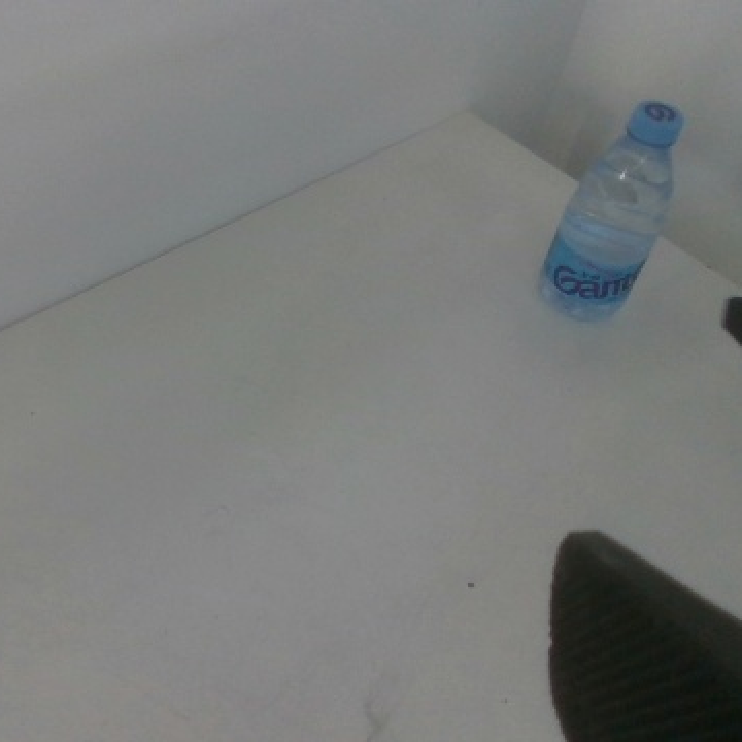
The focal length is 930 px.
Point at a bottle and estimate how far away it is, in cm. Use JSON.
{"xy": [613, 219], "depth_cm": 61.6}
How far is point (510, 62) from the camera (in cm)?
86.1
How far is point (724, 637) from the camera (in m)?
0.089
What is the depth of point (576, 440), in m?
0.637
